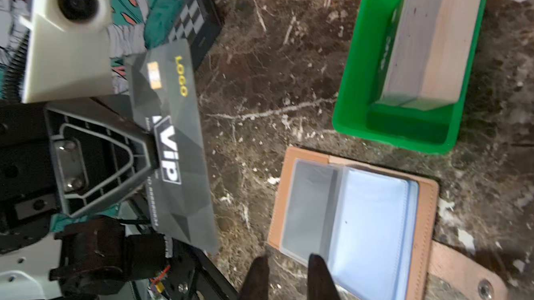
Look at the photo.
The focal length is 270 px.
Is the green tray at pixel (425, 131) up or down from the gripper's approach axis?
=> Down
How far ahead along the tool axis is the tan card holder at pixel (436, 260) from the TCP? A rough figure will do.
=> 7 centimeters
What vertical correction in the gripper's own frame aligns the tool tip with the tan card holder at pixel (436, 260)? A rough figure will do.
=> Down: 9 centimeters
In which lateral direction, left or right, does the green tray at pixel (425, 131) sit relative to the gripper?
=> Right
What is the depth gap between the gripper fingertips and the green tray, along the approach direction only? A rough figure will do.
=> 13 centimeters
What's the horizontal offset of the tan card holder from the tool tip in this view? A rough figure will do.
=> Right: 11 centimeters
